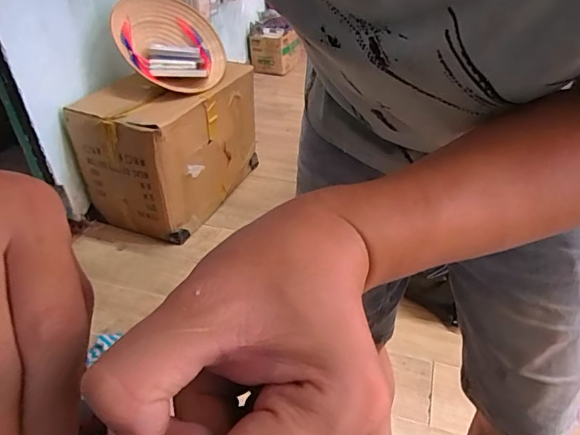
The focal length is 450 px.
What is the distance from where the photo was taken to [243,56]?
2773 millimetres

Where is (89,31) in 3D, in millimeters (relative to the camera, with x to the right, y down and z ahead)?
(-685, -636, 1546)

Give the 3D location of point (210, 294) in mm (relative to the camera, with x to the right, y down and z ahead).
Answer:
(-26, 25, 147)

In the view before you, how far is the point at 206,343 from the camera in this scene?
138mm

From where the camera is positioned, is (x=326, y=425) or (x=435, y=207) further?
(x=435, y=207)

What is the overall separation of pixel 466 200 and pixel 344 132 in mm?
271

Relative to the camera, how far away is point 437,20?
0.233 meters

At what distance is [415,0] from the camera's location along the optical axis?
0.724ft

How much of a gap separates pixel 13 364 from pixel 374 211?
5.80 inches

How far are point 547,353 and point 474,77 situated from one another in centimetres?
39.5

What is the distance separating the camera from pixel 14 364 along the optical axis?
0.451ft

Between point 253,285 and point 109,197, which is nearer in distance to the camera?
point 253,285

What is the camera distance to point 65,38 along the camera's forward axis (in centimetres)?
145.6

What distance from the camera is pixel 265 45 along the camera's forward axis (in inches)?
107.63

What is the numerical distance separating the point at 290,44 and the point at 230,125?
1.308m

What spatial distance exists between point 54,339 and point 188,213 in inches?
59.58

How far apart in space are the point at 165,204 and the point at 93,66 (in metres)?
0.565

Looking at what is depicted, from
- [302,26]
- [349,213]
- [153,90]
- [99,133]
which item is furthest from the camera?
[153,90]

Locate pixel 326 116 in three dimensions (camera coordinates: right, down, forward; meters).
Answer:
(0.040, -0.110, 0.490)

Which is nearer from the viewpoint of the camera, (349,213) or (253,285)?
(253,285)

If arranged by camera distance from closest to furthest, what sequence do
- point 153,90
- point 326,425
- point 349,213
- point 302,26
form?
1. point 326,425
2. point 349,213
3. point 302,26
4. point 153,90

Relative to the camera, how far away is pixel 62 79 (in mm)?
1460

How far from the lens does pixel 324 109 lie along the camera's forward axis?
49.3 cm
